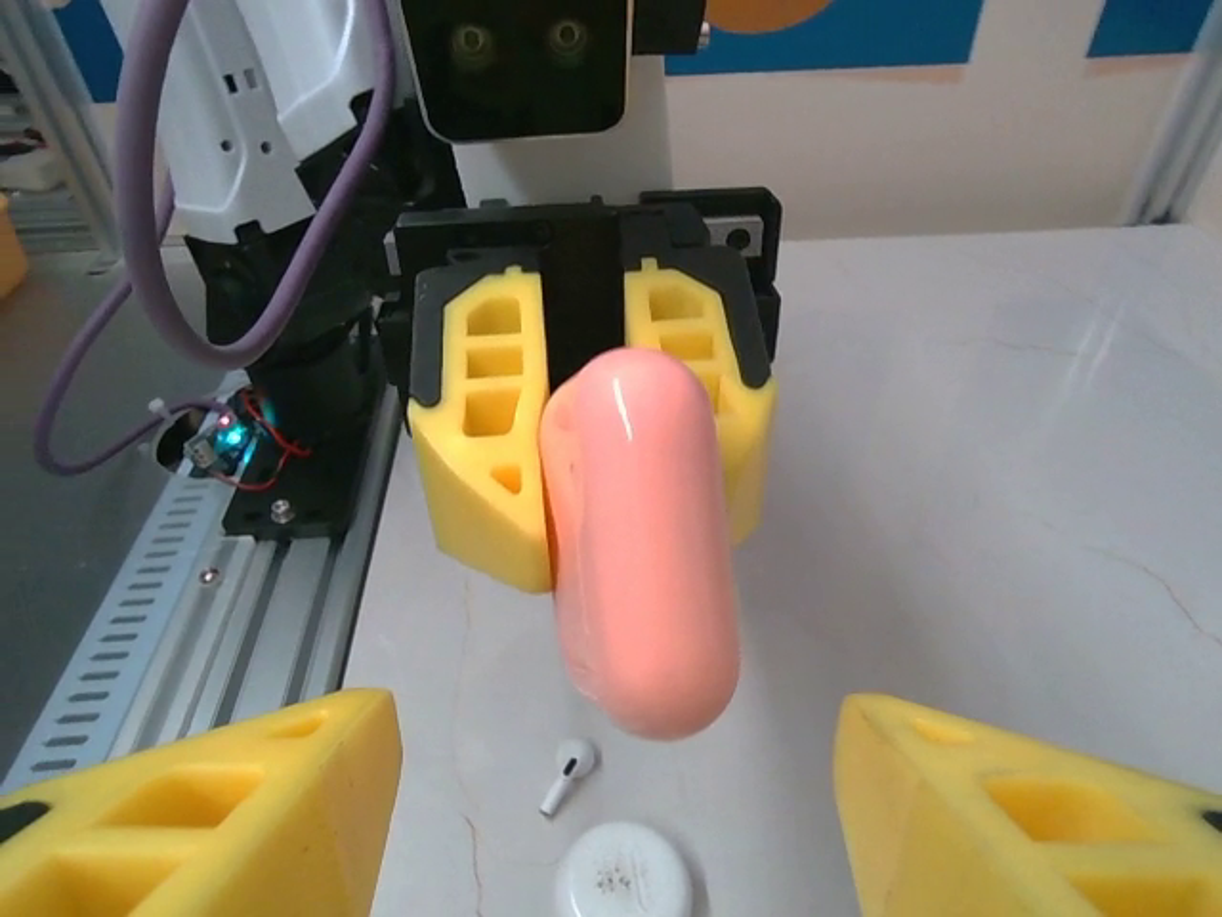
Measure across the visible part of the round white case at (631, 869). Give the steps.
Physical span: about 4.7 cm
Opposite edges: (560, 869), (688, 869)
Span in the image = 688 - 560 = 128 px
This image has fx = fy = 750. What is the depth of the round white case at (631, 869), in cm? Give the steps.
Distance from the camera = focal length * physical span / span in the image = 750 * 4.7 / 128 = 27.5 cm
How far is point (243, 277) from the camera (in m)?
0.376
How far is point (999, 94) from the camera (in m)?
0.684
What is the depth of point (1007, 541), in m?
0.403
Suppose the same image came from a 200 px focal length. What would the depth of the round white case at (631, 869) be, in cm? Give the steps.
Distance from the camera = focal length * physical span / span in the image = 200 * 4.7 / 128 = 7.3 cm
